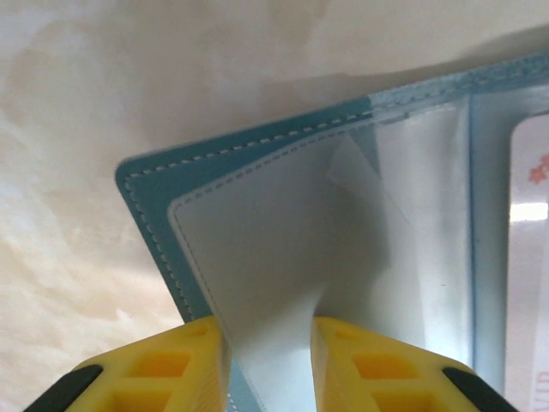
* **estimated 3D distance, point (174, 105) to point (222, 130):** 13 millimetres
* **point (230, 231) range from camera:** 78 millimetres
* **point (232, 136) z-depth:** 74 millimetres
* **point (222, 130) range from camera:** 84 millimetres
* **camera range to point (529, 284):** 85 millimetres
* **point (174, 105) distance from lens:** 83 millimetres
* **depth reading for point (486, 85):** 68 millimetres
